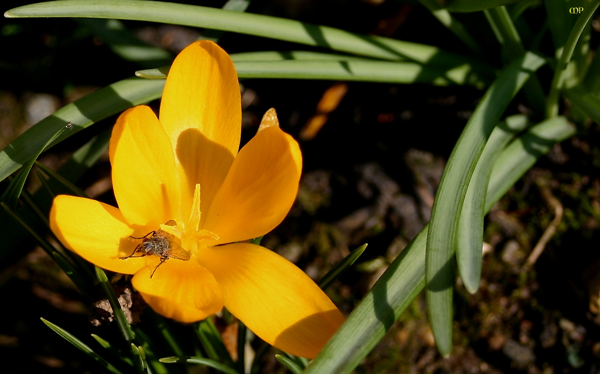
the orange-yellow petal at pixel (x=203, y=115) tip-to-tip length:
3 cm
